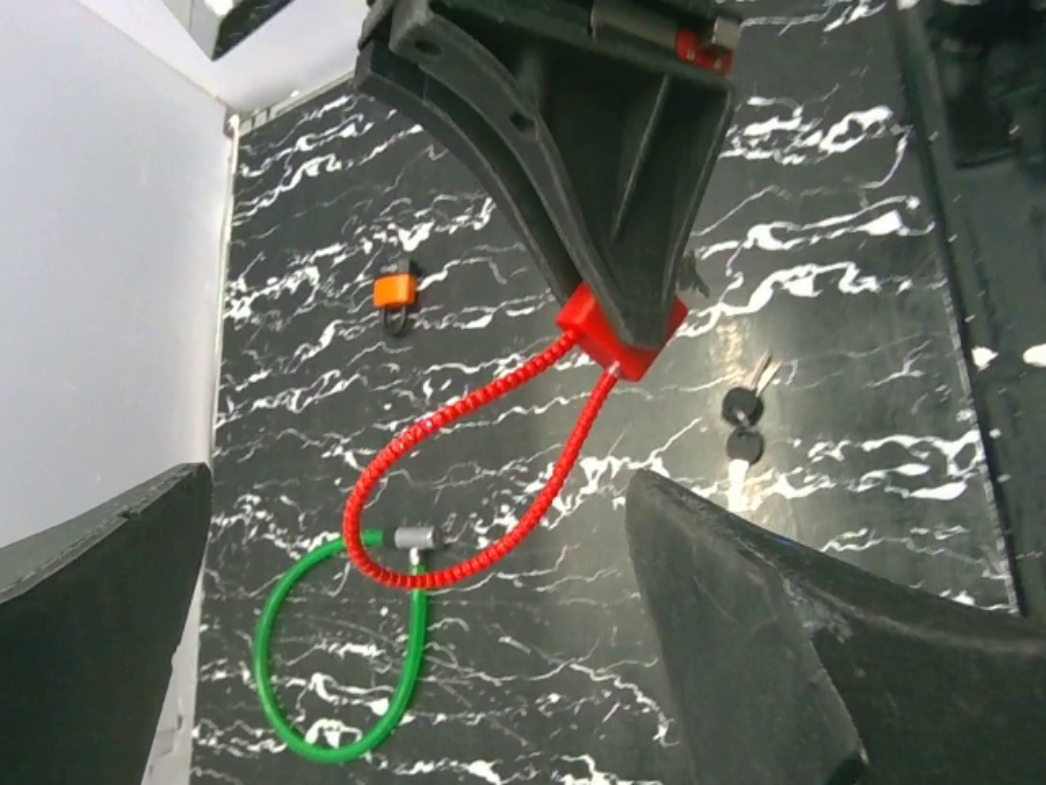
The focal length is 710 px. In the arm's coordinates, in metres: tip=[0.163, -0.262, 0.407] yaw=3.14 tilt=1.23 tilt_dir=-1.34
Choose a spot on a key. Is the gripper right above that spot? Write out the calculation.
Key: at (742, 408)
Where the gripper would land: (748, 564)
Error right in the image ~ 0.010 m
Error up in the image ~ 0.104 m
Image right, in the arm's axes = (cos(yaw), sin(yaw)) = (cos(3.14), sin(3.14)) = (-1.000, 0.002)
Image up, in the arm's axes = (-sin(yaw), cos(yaw)) = (-0.002, -1.000)
Move = error right * image right + error up * image up = 0.010 * (-1.000, 0.002) + 0.104 * (-0.002, -1.000) = (-0.010, -0.104) m
Goal = tip + move = (0.163, -0.262) + (-0.010, -0.104) = (0.153, -0.366) m
Length of the move = sqrt((-0.010)**2 + (-0.104)**2) = 0.104 m
Lined up (within 0.02 m)? 0.104 >= 0.02, so no
